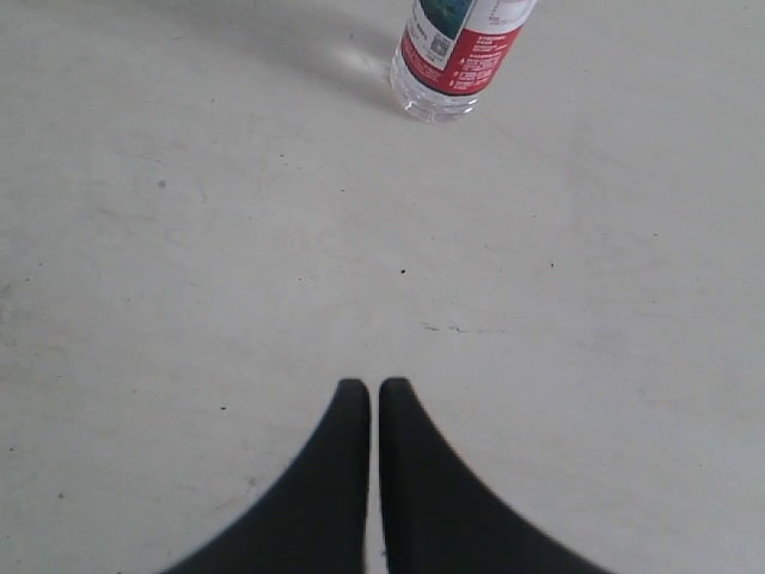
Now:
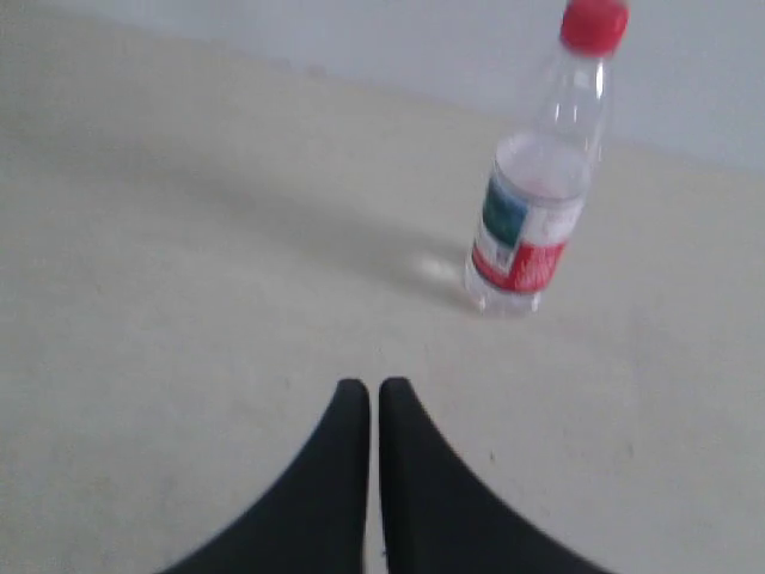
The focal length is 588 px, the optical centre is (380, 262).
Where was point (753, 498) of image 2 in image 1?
[668, 324]
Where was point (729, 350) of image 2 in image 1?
[669, 172]
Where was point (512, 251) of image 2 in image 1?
[451, 42]
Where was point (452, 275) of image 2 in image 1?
[375, 68]
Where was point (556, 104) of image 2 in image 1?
out of view
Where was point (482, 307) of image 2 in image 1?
[408, 110]
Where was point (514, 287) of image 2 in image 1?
[450, 89]
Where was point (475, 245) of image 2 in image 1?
[407, 34]
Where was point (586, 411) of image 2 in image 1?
[512, 234]
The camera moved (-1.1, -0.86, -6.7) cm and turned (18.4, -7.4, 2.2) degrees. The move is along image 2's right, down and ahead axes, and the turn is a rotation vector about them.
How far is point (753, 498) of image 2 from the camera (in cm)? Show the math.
Match in image 1: (668, 324)
Lens distortion: small
With the camera's turn undone = (668, 324) rotated by (-18.4, 7.4, -2.2) degrees = (810, 528)
Shift in x = 810 - 753 = 57 px
Pixels from centre = 810 - 380 = 430 px
Depth = (focal length * move right - pixels from centre * move ahead) / shift = (588 * (-1.1) - 430 * (-6.7)) / 57 = (-646.8 - (-2881)) / 57 = 2234.2 / 57 = 39.2 cm
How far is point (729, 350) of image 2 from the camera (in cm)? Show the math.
Match in image 1: (669, 172)
Lens distortion: small
With the camera's turn undone = (669, 172) rotated by (-18.4, 7.4, -2.2) degrees = (770, 350)
Shift in x = 770 - 729 = 41 px
Pixels from centre = 770 - 380 = 390 px
Depth = (focal length * move right - pixels from centre * move ahead) / shift = (588 * (-1.1) - 390 * (-6.7)) / 41 = (-646.8 - (-2613)) / 41 = 1966.2 / 41 = 48.0 cm
